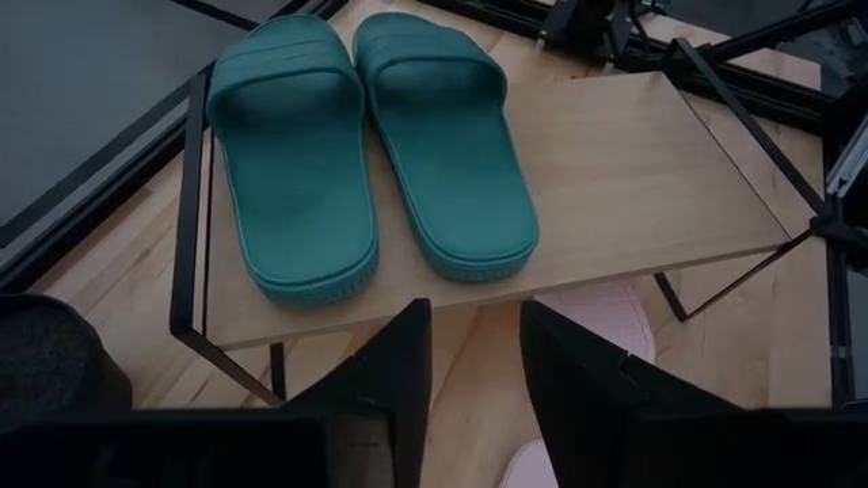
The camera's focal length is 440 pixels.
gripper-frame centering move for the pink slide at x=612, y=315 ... Right: 5.5 inches; down: 5.0 inches.
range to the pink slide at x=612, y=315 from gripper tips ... 12.0 inches.
